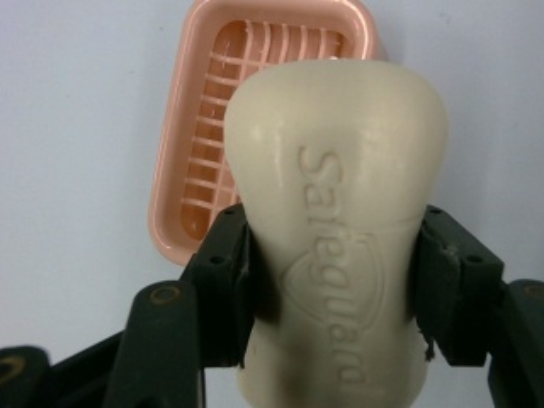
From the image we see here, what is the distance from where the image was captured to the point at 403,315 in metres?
0.086

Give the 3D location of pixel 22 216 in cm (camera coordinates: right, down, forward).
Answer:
(-16.0, 0.8, 25.0)

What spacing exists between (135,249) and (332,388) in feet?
0.530

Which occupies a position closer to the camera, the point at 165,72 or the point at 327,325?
the point at 327,325

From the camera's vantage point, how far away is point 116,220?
22.1 cm

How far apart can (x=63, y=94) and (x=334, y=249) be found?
221 mm

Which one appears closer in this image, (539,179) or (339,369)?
(339,369)

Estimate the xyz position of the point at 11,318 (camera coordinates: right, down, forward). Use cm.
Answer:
(-17.3, 7.6, 25.7)

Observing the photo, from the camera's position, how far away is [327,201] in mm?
78

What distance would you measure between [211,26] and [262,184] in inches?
4.47

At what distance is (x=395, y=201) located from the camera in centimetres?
7.8

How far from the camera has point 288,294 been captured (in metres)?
0.085

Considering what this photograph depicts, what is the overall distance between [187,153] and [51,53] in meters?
0.134

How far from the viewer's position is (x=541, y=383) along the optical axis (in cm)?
5.0

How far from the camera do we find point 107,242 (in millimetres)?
224

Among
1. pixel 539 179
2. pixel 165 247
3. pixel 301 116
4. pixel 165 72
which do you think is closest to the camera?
pixel 301 116

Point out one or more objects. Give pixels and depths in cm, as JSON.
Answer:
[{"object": "cream soap bar", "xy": [334, 194], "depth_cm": 7.8}, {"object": "pink slatted soap dish", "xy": [196, 143], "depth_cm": 17.6}]

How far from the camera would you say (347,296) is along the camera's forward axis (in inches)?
3.21
